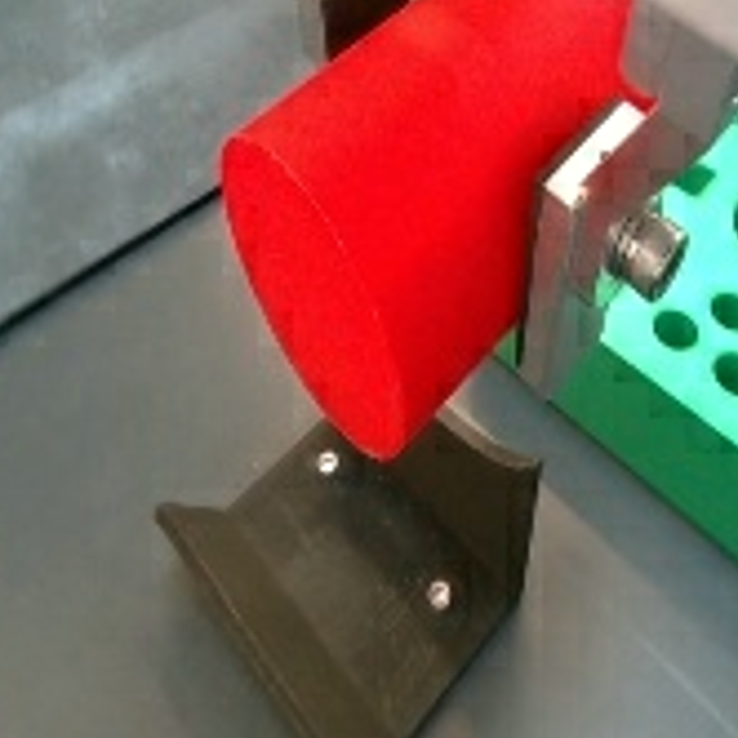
Operator: Estimate the distance that separates the surface at 460,246 and the surface at 37,344.
a: 24.7 centimeters b: 35.3 centimeters
Robot: b
Operator: Give the depth of the surface at 460,246 relative to the camera.
a: 24.7 centimeters b: 12.0 centimeters
Robot: b
Operator: What's the camera depth reading for the surface at 206,184?
a: 46.5 centimeters b: 100.3 centimeters
Robot: a
Operator: Taking 20 centimeters as the threshold, is the surface at 393,535 beyond it from the camera?
a: No b: Yes
Robot: b
Operator: Depth comparison between the surface at 348,2 and the surface at 37,344: which is farther?
a: the surface at 348,2 b: the surface at 37,344
Robot: b
Operator: Please tell me the depth of the surface at 482,2 as seen from the camera.
a: 13.1 centimeters b: 7.4 centimeters c: 2.4 centimeters d: 4.2 centimeters
Robot: a
Operator: Depth reading at the surface at 709,291?
a: 32.9 centimeters b: 63.9 centimeters
Robot: a
